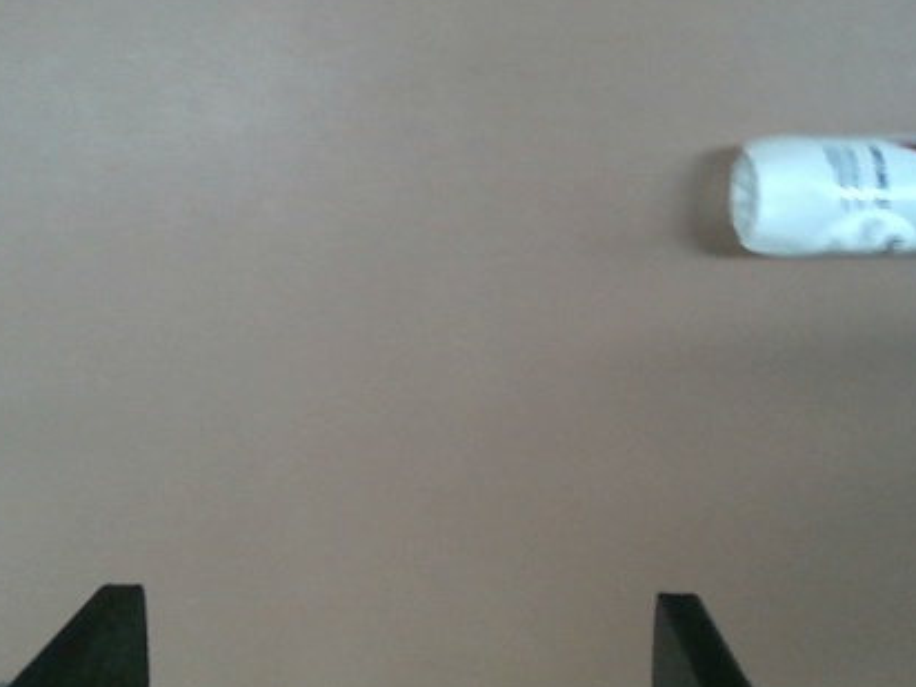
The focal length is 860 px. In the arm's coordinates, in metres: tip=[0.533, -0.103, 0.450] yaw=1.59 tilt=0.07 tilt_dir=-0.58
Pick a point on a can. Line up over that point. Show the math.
Can: pixel (808, 194)
Going straight down, the gripper lands at: (467, 310)
Error right in the image ≈ 0.210 m
Error up in the image ≈ 0.079 m
Image right, in the arm's axes = (cos(yaw), sin(yaw)) = (cos(1.59), sin(1.59)) = (-0.019, 1.000)
Image up, in the arm's axes = (-sin(yaw), cos(yaw)) = (-1.000, -0.019)
Move = error right × image right + error up × image up = 0.210 × (-0.019, 1.000) + 0.079 × (-1.000, -0.019) = (-0.083, 0.208) m
Target = tip + move = (0.533, -0.103) + (-0.083, 0.208) = (0.450, 0.105) m
Length of the move = √((-0.083)² + 0.208²) = 0.224 m
Lined up before moving (within 0.02 m)? 0.224 ≥ 0.02, so no
